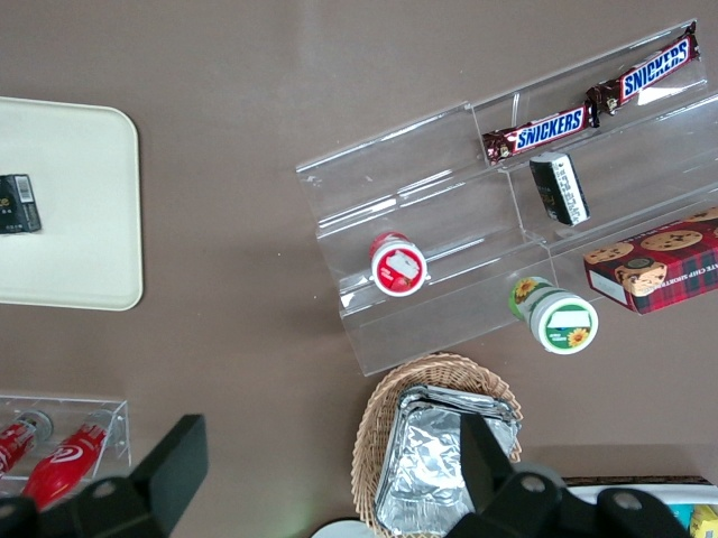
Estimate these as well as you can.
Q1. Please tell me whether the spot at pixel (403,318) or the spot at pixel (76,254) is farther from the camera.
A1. The spot at pixel (76,254).

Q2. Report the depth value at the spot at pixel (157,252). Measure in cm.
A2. 58.8 cm.

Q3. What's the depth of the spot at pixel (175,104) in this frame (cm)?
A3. 54.6 cm.

